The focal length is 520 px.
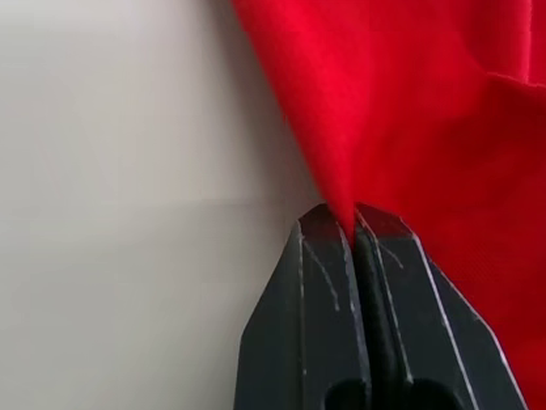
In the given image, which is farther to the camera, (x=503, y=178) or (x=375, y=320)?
(x=503, y=178)

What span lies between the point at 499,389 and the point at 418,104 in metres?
0.072

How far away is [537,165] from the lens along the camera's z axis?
104 mm

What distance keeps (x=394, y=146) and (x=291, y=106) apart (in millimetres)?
25

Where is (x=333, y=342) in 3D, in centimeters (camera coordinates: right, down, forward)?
(0.7, 1.6, 6.0)

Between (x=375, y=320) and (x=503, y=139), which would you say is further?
(x=503, y=139)

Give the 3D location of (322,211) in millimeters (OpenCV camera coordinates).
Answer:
(8, 1, 82)

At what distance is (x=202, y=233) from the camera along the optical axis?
0.103m

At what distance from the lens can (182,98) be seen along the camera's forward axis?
0.115 m

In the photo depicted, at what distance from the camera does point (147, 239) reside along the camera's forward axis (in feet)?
0.329

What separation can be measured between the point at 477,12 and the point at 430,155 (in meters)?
0.065

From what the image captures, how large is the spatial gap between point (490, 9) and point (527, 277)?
8.8 centimetres

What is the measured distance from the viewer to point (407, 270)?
6.8 cm

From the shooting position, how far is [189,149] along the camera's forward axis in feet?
0.360

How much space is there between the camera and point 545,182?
101 millimetres

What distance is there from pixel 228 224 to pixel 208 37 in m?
0.050

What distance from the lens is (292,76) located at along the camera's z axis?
0.099 metres

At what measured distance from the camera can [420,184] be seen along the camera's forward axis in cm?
10.4

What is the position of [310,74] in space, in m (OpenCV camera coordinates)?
(0.007, -0.026, 0.100)

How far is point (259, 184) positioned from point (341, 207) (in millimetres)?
32
